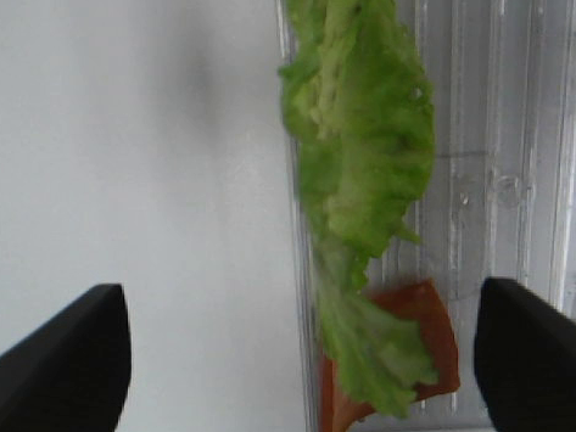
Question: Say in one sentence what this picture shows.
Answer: A leafy green piece of lettuce lies over a clear ridged surface and a reddish-brown object, next to a plain pale surface.

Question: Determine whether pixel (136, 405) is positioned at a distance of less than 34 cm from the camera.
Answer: yes

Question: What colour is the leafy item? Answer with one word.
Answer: Green

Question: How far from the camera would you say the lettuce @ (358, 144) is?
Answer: 17 cm

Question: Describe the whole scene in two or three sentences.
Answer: A long, ruffled green leaf that looks like lettuce runs down the middle of the view, partly over a clear, ridged plastic-looking surface and a reddish-brown object. A plain pale surface fills the left side. The dark, blurry tips of a gripper show at the lower left and lower right edges.

